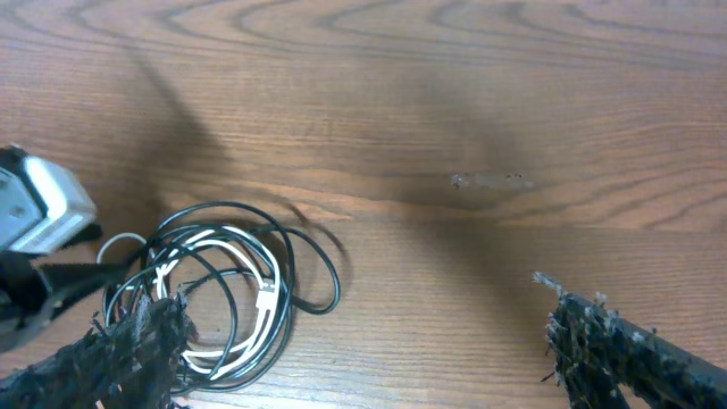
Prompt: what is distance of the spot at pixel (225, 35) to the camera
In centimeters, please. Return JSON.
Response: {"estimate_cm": 43.5}

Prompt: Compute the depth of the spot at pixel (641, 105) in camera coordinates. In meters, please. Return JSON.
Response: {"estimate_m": 0.402}

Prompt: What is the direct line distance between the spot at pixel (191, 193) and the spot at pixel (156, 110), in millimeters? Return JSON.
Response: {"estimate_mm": 111}

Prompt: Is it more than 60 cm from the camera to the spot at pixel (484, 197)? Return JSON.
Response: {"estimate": false}

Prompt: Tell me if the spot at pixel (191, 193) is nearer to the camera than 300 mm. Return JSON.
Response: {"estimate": false}

